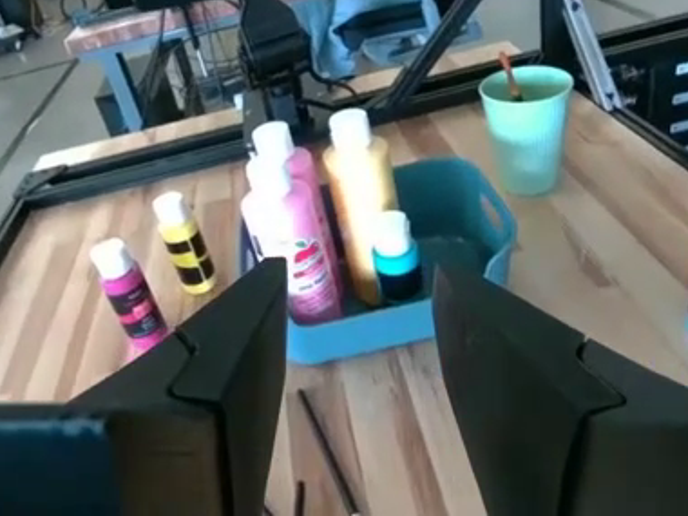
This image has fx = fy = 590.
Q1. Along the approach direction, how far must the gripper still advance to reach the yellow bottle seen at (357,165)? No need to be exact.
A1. The remaining forward travel before the fingers are even with the yellow bottle seen at (357,165) is 30cm.

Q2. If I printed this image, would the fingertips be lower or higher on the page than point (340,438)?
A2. The fingertips are higher in the image.

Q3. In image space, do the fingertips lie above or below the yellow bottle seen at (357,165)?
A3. In the 2D image, the fingertips are below the yellow bottle seen at (357,165).

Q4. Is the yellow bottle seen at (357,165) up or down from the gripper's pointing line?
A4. For pointing at the yellow bottle seen at (357,165), the required vertical shift in the tool frame is down.

